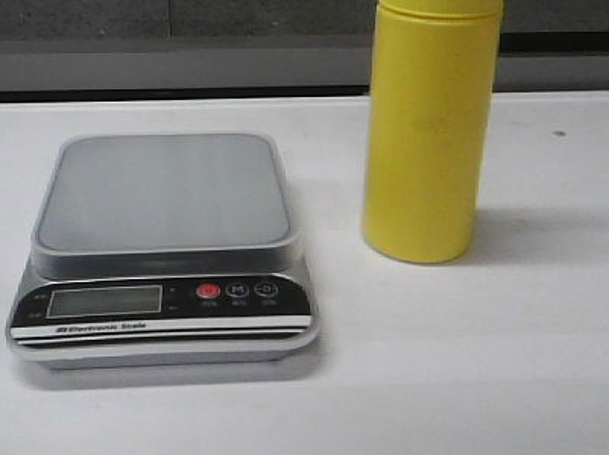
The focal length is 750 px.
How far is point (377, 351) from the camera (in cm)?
35.7
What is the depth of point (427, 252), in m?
0.42
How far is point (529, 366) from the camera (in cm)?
34.4
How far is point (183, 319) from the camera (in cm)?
34.6
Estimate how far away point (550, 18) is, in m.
0.64
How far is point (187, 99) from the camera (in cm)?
66.2
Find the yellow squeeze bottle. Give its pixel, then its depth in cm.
(441, 6), 36.8 cm
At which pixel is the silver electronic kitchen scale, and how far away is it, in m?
(166, 272), 0.378 m
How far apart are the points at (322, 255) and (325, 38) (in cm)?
27.9
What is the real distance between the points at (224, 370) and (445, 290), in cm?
13.4
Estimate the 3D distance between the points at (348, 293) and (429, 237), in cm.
5.8
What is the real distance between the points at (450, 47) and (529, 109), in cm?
29.2
